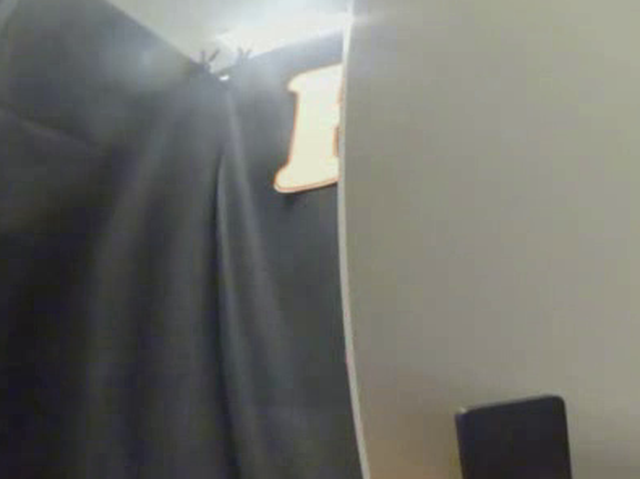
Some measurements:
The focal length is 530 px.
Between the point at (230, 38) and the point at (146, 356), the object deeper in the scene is the point at (230, 38).
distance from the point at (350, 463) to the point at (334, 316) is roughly 303 millimeters
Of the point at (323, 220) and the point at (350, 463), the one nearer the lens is the point at (350, 463).
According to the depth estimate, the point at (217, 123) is 1214 millimeters from the camera.
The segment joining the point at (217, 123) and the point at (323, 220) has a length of 418 millimeters.
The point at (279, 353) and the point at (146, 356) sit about 259 millimeters from each other.
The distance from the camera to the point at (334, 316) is 956 millimeters.
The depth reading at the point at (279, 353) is 995 millimeters.
